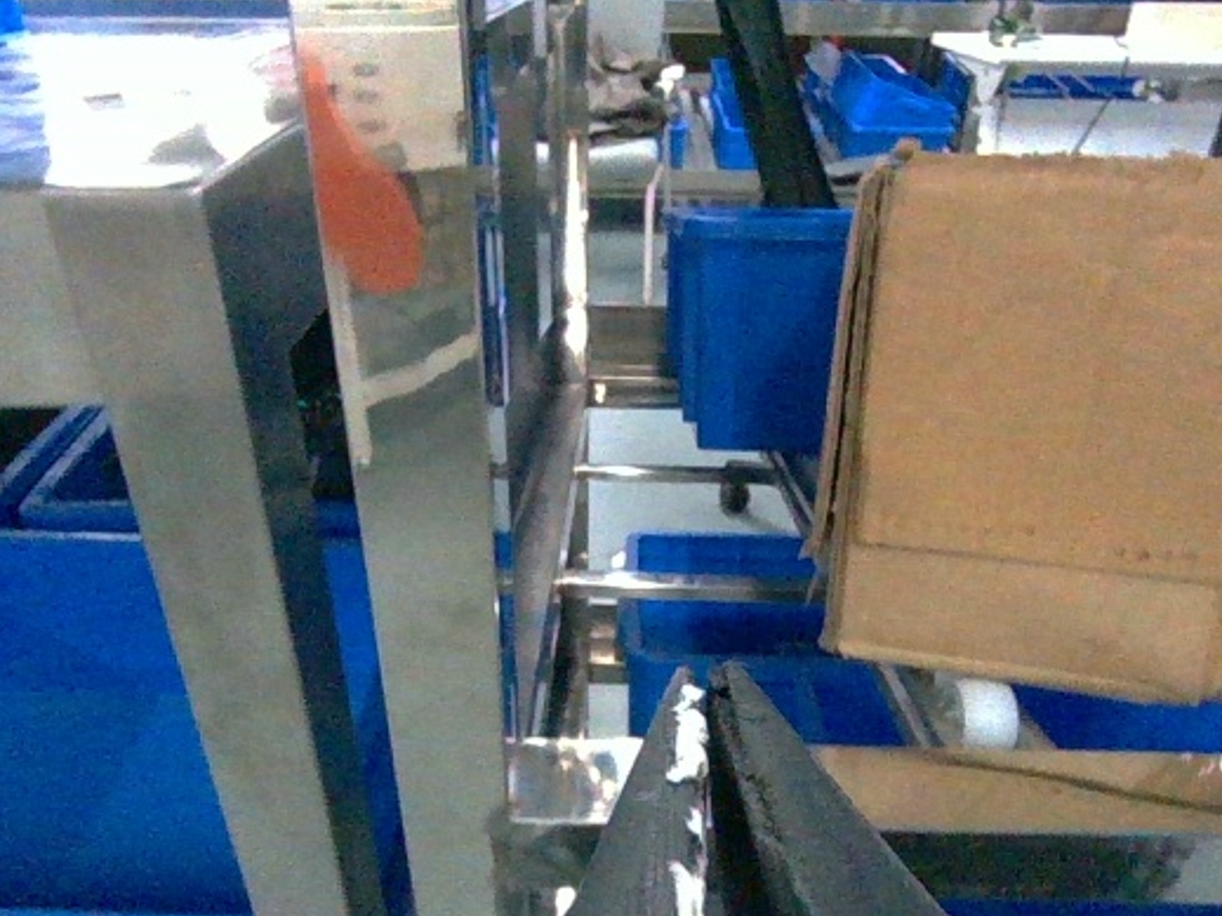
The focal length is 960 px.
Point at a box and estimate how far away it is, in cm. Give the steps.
Location: (1117, 422)
Edges: (1075, 687), (1114, 159)
Span in pixels = √((1114 − 1075)² + (687 − 159)²) = 529 px
Real span ≈ 19.9 cm
Depth = focal length × real span / span in pixels = 960 × 19.9 / 529 = 36.1 cm
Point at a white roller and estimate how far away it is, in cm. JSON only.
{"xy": [980, 714], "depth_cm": 37.4}
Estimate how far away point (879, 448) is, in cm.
36.3
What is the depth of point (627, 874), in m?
0.069
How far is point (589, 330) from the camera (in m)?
1.014
